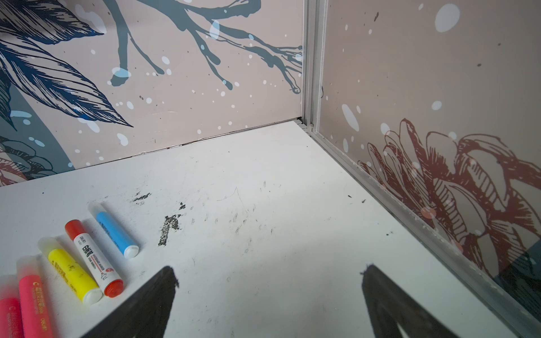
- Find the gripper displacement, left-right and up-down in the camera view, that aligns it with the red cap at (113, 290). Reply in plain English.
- Needs 15.5 centimetres to the left and 10.3 centimetres down to point at the red cap at (113, 290).
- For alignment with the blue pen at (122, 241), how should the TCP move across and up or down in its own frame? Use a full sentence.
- Move the gripper 17.5 centimetres to the left and 9.1 centimetres down.
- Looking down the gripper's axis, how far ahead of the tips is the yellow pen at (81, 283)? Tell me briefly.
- About 6.3 centimetres.
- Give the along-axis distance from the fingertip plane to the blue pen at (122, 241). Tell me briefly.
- 10.6 centimetres forward.
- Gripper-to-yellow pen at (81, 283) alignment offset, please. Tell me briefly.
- About 19.0 centimetres to the left and 10.0 centimetres down.
